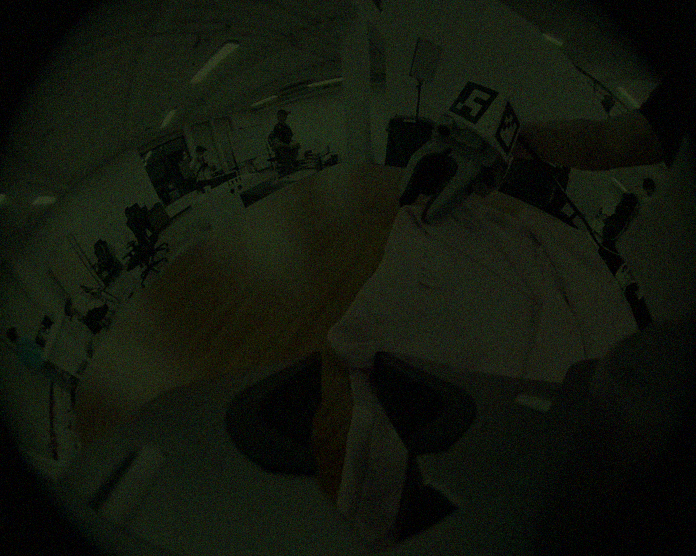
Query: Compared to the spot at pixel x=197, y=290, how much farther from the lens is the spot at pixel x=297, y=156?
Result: 278.1 cm
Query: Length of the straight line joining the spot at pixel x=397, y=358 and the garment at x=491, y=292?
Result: 12.0 cm
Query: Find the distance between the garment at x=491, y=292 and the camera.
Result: 12.5 cm
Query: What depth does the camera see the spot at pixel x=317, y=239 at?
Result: 21.6 cm
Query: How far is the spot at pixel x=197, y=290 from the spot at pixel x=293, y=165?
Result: 374.8 cm
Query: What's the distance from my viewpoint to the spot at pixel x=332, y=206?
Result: 28.5 cm
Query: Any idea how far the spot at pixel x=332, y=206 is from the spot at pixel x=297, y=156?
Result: 370.0 cm
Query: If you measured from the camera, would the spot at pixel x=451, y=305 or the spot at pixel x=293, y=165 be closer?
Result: The spot at pixel x=451, y=305
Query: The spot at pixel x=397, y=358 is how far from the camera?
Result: 8.3 cm
